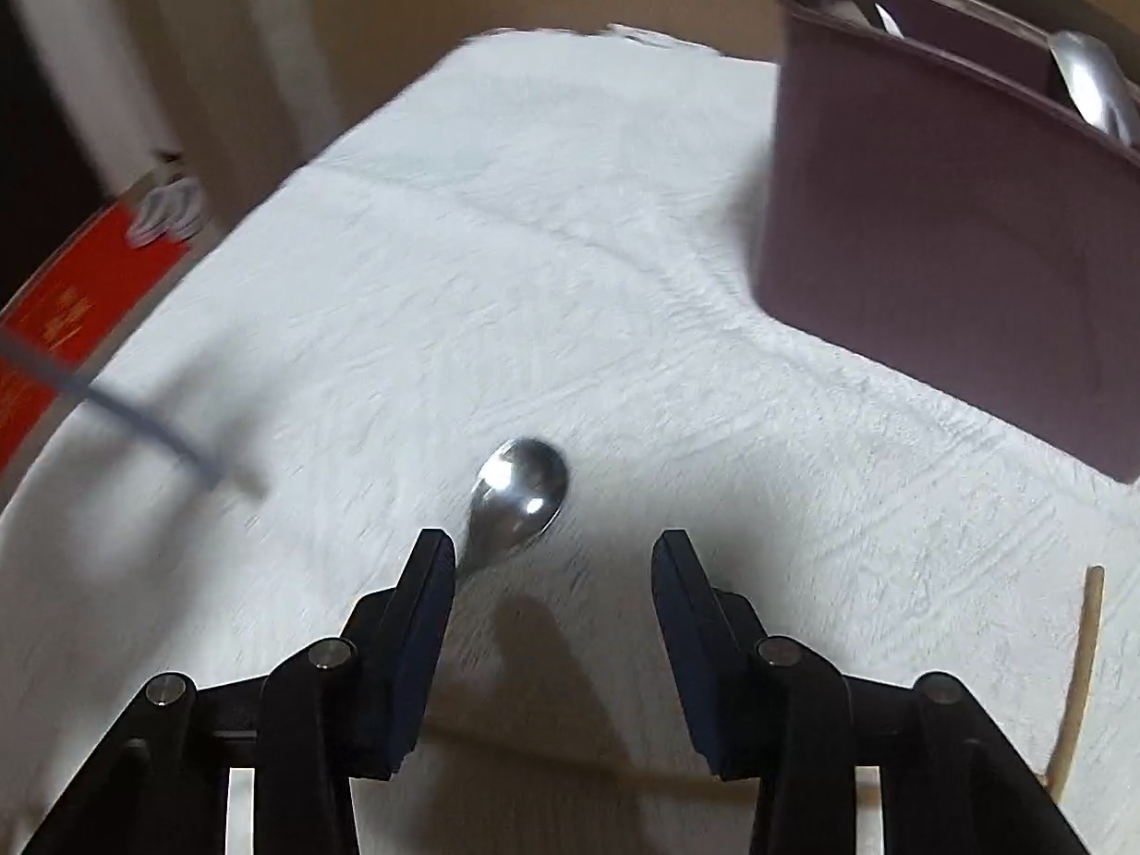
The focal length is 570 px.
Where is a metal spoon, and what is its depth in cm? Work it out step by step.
Location: (521, 483)
Edge pixels: (491, 564), (539, 440)
Apparent size = sqrt((539 - 491)**2 + (564 - 440)**2) = 133 px
Actual size ~ 3.7 cm
Distance = focal length * actual size / apparent size = 570 * 3.7 / 133 = 15.9 cm
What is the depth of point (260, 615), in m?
0.140
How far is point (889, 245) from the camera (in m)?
0.133
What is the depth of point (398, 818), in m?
0.107
